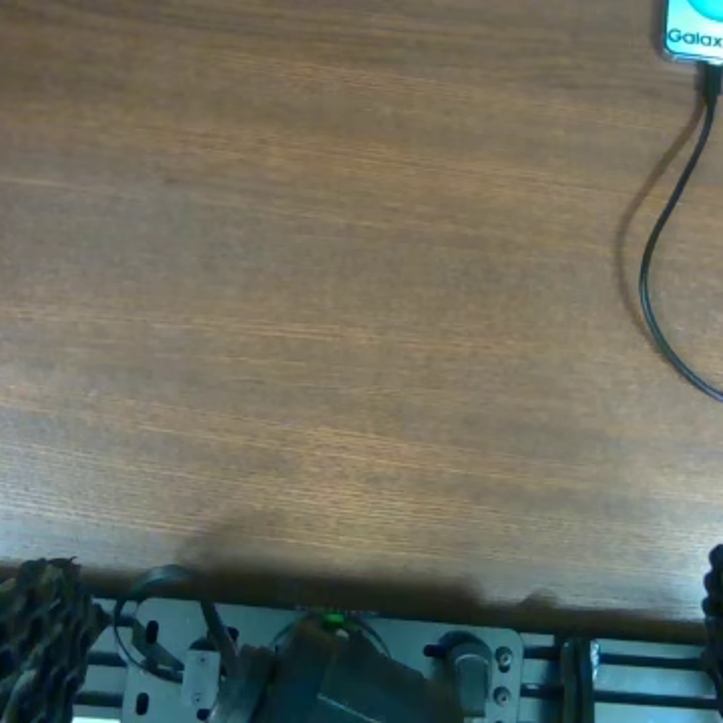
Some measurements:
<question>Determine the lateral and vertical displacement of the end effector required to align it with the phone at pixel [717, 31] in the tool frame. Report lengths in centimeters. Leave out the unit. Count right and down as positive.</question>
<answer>19, -8</answer>
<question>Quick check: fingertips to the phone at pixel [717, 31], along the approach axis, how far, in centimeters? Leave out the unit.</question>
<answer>38</answer>
